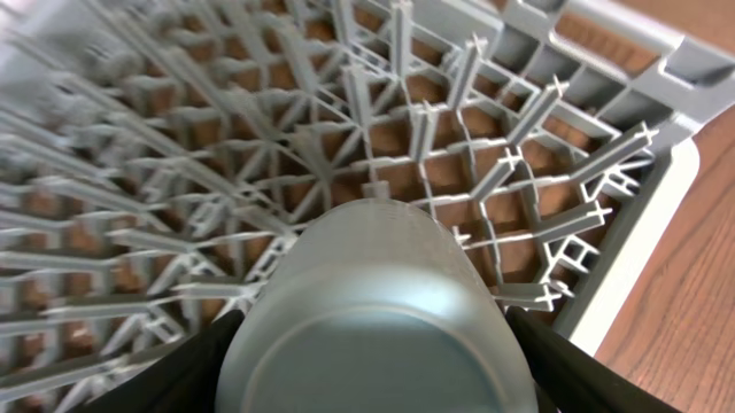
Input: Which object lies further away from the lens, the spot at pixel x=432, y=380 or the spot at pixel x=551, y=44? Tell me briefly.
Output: It's the spot at pixel x=551, y=44.
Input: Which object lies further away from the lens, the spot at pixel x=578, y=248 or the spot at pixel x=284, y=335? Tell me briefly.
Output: It's the spot at pixel x=578, y=248.
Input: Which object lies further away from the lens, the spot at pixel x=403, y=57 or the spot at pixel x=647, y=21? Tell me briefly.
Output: It's the spot at pixel x=403, y=57.
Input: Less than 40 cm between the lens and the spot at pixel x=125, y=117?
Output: Yep.
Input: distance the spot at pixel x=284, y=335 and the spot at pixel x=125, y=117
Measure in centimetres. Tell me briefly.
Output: Somewhere around 32.5 cm.
